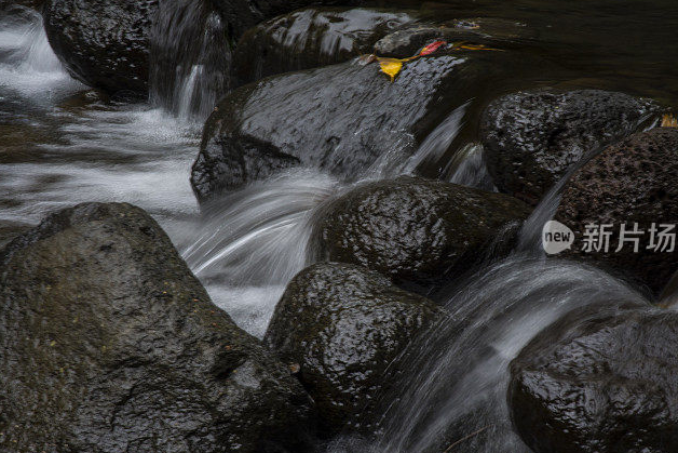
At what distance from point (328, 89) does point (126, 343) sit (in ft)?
10.2

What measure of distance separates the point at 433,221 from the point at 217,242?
172 centimetres

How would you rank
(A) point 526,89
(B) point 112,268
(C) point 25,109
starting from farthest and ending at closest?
(C) point 25,109
(A) point 526,89
(B) point 112,268

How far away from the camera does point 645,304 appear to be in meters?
3.66

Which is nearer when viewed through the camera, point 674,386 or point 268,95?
point 674,386

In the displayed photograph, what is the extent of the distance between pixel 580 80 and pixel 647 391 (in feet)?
9.82

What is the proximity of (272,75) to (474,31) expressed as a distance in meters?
1.82

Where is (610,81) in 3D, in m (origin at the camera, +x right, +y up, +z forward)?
(1.88, 1.00, 5.54)

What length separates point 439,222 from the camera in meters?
4.31

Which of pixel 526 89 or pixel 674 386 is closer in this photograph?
pixel 674 386

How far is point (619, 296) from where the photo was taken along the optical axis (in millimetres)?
3797

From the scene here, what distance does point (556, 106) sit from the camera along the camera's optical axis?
4.75 meters

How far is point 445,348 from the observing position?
12.6ft

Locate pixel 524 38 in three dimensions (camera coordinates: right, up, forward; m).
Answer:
(1.51, 1.53, 6.54)

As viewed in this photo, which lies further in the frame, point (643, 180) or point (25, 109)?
point (25, 109)

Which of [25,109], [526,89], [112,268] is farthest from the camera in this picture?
[25,109]

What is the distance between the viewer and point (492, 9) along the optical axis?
746 cm

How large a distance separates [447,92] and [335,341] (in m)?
2.60

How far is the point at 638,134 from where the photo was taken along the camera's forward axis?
4.16 m

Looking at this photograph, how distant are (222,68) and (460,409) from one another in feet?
17.3

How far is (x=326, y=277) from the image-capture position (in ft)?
12.9

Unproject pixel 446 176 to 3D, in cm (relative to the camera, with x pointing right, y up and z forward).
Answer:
(70, 32, 525)

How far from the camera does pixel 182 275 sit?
3834 millimetres
